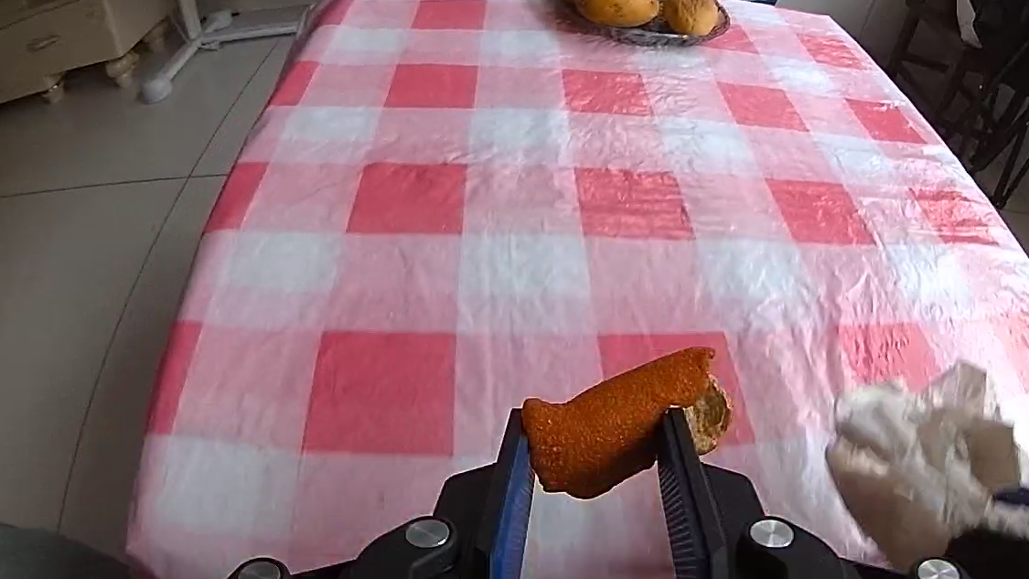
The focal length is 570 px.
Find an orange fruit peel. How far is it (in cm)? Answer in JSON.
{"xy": [616, 416], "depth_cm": 11.6}
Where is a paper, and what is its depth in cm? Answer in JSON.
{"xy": [923, 458], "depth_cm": 10.8}
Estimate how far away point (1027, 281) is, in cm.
29.0
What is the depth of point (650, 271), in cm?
25.7
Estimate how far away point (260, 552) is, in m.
0.15
